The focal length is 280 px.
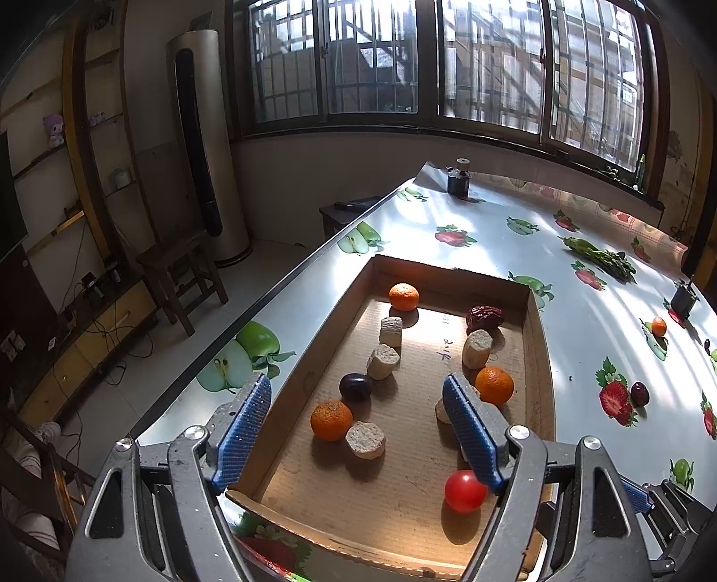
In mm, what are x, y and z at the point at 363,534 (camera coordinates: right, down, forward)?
(4, 158, 138)

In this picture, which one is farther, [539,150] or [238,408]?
[539,150]

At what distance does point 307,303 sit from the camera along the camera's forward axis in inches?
12.21

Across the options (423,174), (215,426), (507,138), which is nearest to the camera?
(215,426)

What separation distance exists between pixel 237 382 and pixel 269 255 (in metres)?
1.81

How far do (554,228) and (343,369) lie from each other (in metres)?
0.59

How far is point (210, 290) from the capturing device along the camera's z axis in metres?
1.47

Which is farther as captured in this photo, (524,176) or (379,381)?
(524,176)

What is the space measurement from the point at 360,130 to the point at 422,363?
139.3 cm

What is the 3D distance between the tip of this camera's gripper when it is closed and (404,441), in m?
0.10

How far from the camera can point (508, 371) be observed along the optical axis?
236mm

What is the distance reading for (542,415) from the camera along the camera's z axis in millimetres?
175

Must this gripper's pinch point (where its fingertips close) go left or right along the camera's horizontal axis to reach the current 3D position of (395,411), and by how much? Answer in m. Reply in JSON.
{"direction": "right", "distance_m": 0.031}

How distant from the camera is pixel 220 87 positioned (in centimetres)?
120.6

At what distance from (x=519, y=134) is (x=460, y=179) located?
88.1 centimetres

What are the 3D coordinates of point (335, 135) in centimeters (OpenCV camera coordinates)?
(-12.0, -92.1, 132.2)

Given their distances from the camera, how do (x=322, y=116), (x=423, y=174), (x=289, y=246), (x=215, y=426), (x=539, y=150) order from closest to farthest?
(x=215, y=426) → (x=423, y=174) → (x=539, y=150) → (x=322, y=116) → (x=289, y=246)

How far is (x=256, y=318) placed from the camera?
273 mm

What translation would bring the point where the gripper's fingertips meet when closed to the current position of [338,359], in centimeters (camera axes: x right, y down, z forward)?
(-1.8, 2.0, 13.0)

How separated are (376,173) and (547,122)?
0.97 meters

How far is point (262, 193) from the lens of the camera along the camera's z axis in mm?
1767

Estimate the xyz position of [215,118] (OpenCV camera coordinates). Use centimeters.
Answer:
(-89.8, -115.9, 128.1)

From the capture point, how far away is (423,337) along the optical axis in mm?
276

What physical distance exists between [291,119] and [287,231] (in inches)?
31.69

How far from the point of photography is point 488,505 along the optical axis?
143mm

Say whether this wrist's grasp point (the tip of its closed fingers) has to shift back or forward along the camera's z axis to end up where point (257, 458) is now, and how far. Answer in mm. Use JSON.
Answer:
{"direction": "forward", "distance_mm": 34}

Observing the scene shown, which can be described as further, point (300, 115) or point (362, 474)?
point (300, 115)
